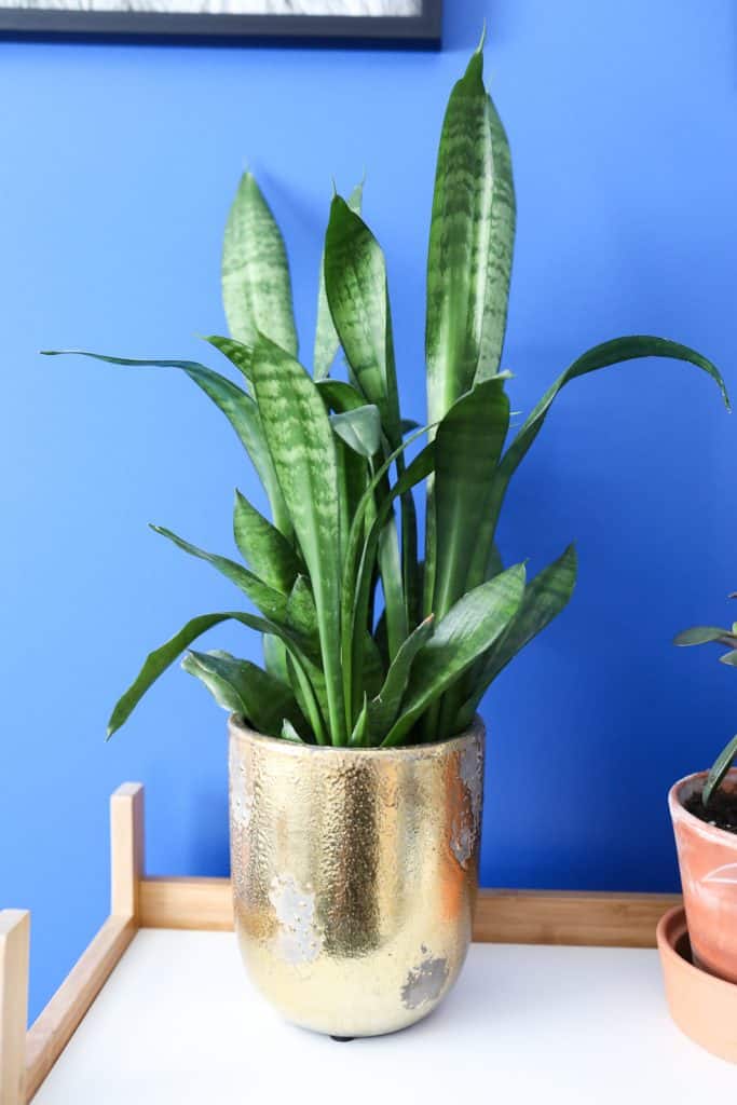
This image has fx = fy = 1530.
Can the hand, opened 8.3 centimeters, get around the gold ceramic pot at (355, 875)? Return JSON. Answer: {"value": false}
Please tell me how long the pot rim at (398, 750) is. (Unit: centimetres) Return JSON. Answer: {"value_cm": 15.4}
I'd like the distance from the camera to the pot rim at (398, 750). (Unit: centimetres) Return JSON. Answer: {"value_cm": 91.5}
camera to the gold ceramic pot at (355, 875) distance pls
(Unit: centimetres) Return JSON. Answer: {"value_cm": 90.8}
